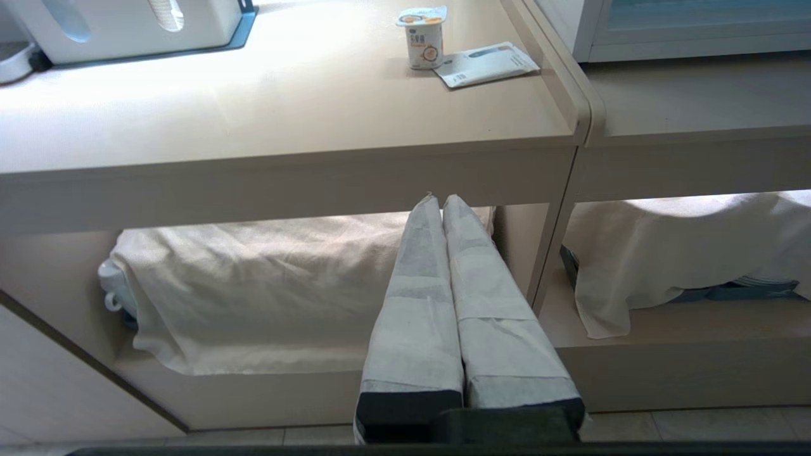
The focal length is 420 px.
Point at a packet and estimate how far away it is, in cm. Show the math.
Location: (471, 67)
Edge pixels: (438, 75), (527, 55)
Span in the image = sqrt((527 - 438)^2 + (75 - 55)^2) = 91 px
Real span ≈ 12.2 cm
Depth = focal length * real span / span in the image = 420 * 12.2 / 91 = 56.3 cm
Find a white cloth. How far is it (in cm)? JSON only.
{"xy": [660, 246], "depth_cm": 71.9}
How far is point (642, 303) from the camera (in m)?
0.81
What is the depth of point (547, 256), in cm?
59.4
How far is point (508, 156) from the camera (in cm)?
44.9
